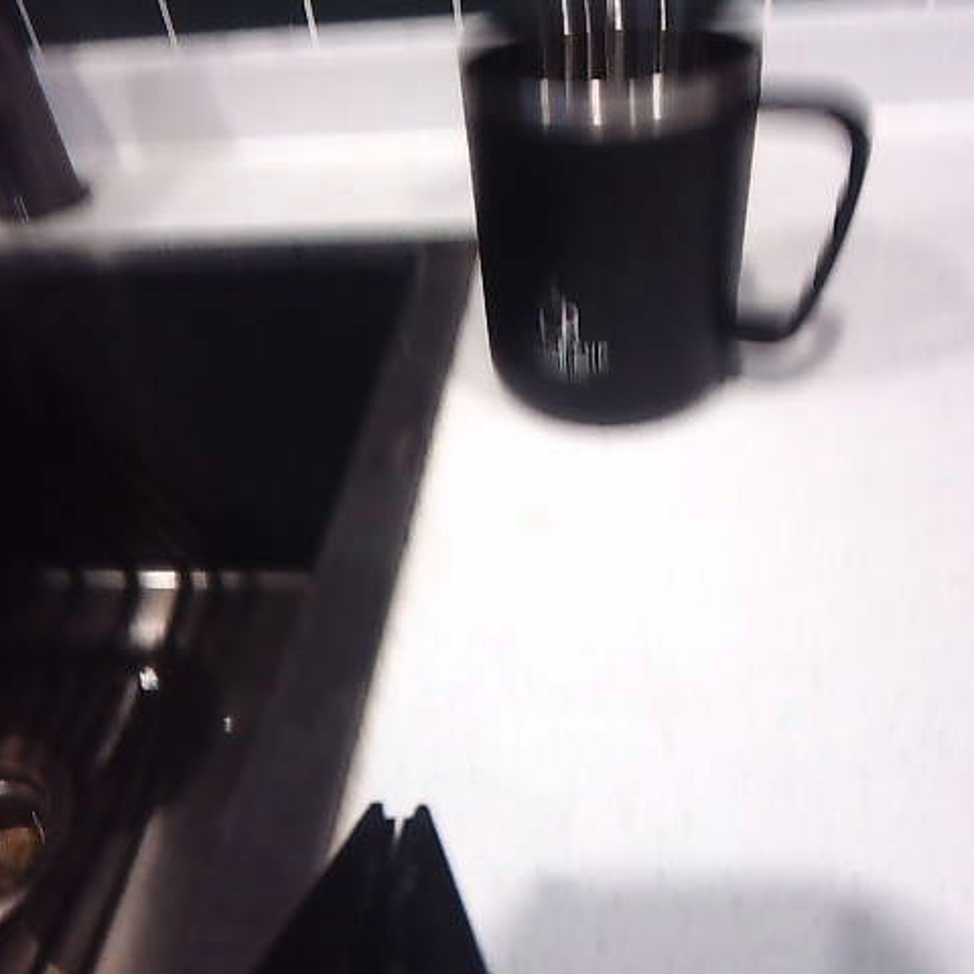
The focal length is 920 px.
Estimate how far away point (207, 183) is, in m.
0.490
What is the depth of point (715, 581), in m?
0.251
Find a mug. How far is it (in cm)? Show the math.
Location: (615, 224)
Opposite edges: (475, 213), (855, 213)
Span in the image = 855 - 475 = 380 px
True span ~ 11.0 cm
Distance from the camera = focal length * true span / span in the image = 920 * 11.0 / 380 = 26.6 cm
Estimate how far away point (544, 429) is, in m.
0.309
